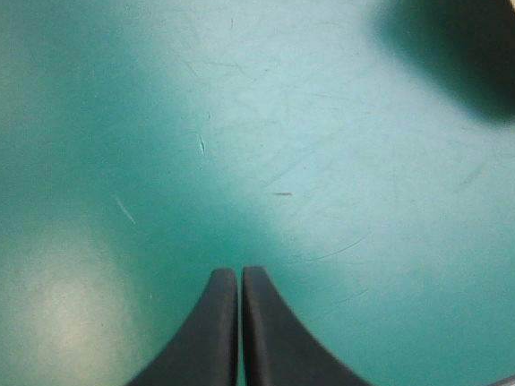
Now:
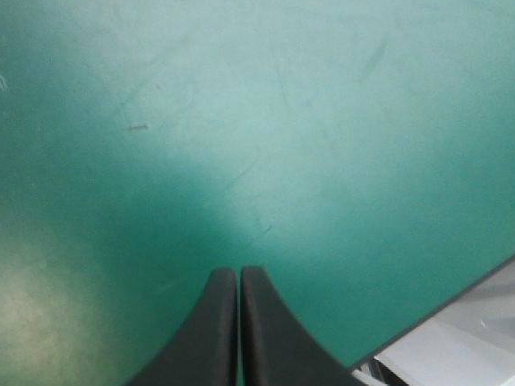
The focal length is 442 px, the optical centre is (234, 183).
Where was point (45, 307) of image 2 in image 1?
hidden
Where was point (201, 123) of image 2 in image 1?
[329, 199]
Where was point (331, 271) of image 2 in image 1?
[408, 334]
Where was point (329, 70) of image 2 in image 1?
[434, 179]
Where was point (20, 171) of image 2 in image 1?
[197, 208]
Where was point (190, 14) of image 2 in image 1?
[337, 121]
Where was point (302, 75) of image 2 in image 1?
[412, 179]
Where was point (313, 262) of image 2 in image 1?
[396, 324]
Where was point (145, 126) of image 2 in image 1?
[290, 194]
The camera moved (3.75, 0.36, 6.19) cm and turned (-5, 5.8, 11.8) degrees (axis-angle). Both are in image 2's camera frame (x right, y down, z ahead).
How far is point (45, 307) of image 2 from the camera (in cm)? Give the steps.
Match in image 1: hidden, so can't triangulate
Estimated depth ~ 16.5 cm
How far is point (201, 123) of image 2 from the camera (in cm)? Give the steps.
Match in image 1: (329, 199)
Lens distortion: small
Corrected for the turn = (329, 199) rotated by (5, -5.8, -11.8) degrees = (281, 146)
Parallax in x = 281 - 201 = 80 px
Pixels from centre = 281 - 234 = 47 px
Depth = (focal length * move right - pixels from centre * move ahead) / parallax = (442 * 3.75 - 47 * 6.19) / 80 = (1657.5 - 290.93) / 80 = 1366.57 / 80 = 17.1 cm
